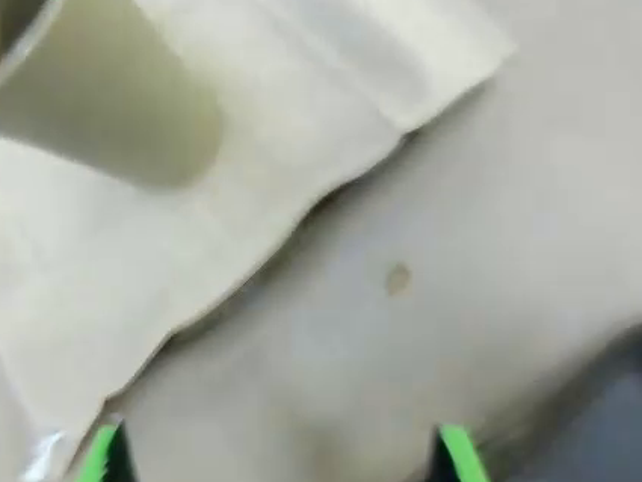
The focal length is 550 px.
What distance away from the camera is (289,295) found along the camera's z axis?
0.282 meters

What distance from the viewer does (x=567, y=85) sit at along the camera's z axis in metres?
0.272

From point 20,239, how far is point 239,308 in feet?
0.522

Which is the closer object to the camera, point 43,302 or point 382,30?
point 382,30

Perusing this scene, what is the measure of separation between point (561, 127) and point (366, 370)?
0.164 metres

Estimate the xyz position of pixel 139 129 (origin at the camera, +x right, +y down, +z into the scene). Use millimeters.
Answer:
(-77, -50, 225)

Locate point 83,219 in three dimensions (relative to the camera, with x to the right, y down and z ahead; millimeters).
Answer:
(-144, -15, 312)

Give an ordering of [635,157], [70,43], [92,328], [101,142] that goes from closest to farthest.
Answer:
[70,43] < [101,142] < [635,157] < [92,328]

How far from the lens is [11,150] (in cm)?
33.9

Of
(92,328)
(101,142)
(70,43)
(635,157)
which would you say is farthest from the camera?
(92,328)

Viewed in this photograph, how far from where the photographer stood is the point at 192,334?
291 millimetres

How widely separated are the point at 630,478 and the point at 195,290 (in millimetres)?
242

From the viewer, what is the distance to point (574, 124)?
267 mm

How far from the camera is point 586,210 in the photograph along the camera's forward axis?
25.7cm

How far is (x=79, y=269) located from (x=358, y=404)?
0.180 m

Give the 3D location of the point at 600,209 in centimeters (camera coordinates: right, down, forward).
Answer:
(14.3, -1.9, 25.6)

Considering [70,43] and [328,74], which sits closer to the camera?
[70,43]

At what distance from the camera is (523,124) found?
0.896 ft

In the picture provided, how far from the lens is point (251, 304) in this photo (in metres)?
0.286

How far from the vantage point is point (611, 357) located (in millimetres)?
220

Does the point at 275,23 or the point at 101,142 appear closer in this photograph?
the point at 101,142

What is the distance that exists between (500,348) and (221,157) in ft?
0.585

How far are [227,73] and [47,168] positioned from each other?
5.31 inches
